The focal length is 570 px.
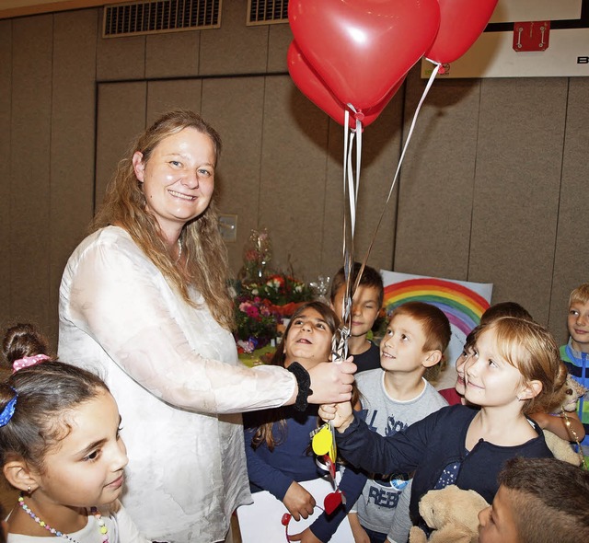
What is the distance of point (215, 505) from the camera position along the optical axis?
1486mm

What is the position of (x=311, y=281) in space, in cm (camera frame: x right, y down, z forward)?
(13, 7, 428)

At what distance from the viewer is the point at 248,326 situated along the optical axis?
3.00m

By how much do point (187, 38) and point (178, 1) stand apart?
0.30 metres

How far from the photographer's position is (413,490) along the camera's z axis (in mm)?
1488

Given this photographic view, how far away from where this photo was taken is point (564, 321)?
3.60 m

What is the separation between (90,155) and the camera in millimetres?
5105

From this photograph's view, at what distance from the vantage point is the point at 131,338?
123 centimetres

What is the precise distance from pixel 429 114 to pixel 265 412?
2.69 meters

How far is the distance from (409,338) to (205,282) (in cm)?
74

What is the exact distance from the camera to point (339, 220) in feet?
13.9

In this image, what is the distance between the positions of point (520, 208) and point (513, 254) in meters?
0.30

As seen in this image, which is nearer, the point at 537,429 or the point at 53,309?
the point at 537,429

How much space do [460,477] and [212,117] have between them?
3.83 meters

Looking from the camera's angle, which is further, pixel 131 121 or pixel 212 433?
pixel 131 121

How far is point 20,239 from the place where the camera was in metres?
5.47

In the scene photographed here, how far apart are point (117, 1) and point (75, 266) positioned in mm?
4334

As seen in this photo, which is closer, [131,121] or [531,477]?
[531,477]

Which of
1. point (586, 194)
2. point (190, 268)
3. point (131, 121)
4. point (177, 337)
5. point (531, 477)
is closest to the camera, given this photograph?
point (531, 477)

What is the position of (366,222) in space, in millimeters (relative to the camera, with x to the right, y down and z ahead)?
(522, -356, 4125)

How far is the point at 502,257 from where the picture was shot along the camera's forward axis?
375 centimetres

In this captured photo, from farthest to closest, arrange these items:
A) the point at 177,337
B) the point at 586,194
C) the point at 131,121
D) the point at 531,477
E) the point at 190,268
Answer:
1. the point at 131,121
2. the point at 586,194
3. the point at 190,268
4. the point at 177,337
5. the point at 531,477

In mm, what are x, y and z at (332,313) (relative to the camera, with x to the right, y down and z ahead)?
(145, 159, 2168)
